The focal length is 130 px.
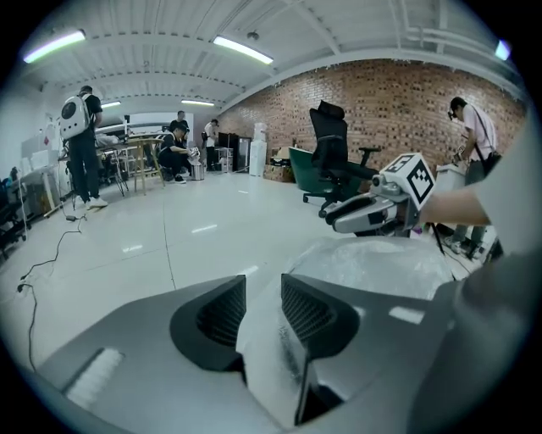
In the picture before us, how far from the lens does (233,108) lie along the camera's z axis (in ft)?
12.188

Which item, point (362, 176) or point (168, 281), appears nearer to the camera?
point (168, 281)

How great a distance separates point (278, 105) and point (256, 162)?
1.488 meters

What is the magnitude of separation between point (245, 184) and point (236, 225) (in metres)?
1.387

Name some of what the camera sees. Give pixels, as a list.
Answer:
- bag film [265, 339]

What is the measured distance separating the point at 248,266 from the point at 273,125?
3.266 metres

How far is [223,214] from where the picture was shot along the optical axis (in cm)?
92.4

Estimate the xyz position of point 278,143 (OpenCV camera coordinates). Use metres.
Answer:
(0.264, -1.678, 2.756)

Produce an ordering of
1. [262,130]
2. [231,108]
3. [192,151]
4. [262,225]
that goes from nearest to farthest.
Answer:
[262,225], [192,151], [262,130], [231,108]

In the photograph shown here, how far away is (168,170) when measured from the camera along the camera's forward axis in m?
2.028

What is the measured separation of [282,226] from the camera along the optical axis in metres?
0.817

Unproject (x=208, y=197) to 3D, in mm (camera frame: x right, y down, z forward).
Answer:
(-607, -183, 1265)

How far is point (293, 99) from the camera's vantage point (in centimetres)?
215.6

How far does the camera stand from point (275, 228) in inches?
31.18

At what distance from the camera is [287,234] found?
2.421 ft

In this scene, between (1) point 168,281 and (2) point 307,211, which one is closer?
(1) point 168,281

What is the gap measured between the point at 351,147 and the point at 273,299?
7.649 ft

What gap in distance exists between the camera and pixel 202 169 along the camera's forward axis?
224.5cm
